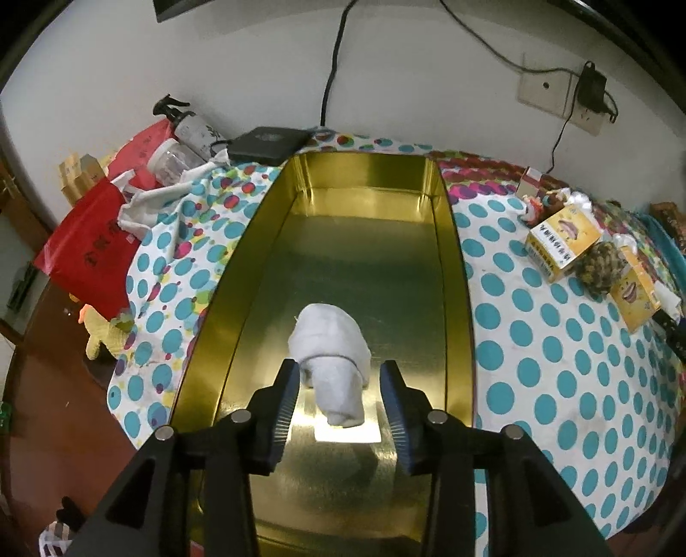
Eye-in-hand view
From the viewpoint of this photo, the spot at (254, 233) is 20.1 centimeters away.
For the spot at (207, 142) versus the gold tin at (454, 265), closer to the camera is the gold tin at (454, 265).
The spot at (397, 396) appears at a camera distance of 9.1 centimeters.
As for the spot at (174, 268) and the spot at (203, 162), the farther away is the spot at (203, 162).
